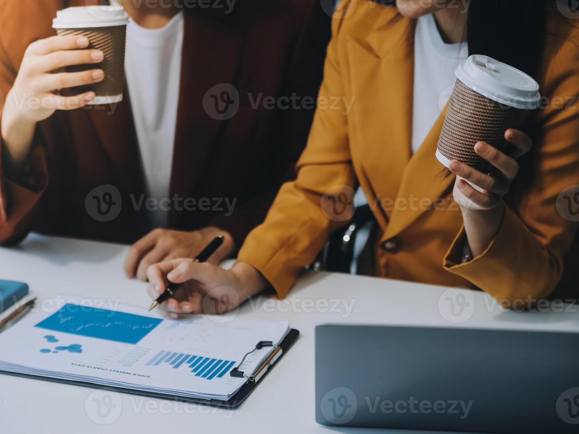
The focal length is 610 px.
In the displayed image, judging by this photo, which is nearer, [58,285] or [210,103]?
[58,285]

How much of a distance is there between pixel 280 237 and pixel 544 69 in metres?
0.58

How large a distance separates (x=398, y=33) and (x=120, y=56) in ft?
1.92

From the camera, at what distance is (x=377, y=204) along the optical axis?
1.37 meters

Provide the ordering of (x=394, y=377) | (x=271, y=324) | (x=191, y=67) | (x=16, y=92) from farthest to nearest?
(x=191, y=67), (x=16, y=92), (x=271, y=324), (x=394, y=377)

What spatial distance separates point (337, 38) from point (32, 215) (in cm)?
78

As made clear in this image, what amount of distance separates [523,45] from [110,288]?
0.89 meters

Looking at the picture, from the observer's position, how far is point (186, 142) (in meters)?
1.51

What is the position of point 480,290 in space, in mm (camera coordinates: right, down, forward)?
(384, 148, 1231)

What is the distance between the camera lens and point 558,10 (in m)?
1.15

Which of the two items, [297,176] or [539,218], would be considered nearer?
[539,218]

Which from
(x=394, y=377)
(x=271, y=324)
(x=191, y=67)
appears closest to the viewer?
(x=394, y=377)

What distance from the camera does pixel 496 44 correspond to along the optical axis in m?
1.13

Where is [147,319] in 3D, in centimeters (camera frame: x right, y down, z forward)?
(-24, 17, 102)

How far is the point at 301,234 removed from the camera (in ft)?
4.15

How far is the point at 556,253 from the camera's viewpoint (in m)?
1.13

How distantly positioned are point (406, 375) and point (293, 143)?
91 centimetres

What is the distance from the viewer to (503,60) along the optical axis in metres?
1.12

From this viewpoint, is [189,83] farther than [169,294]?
Yes

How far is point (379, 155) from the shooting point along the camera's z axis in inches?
51.3

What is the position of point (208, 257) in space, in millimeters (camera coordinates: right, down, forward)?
(-160, 80, 1196)

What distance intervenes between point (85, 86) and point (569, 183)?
2.88ft

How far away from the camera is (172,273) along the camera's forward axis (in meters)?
1.07
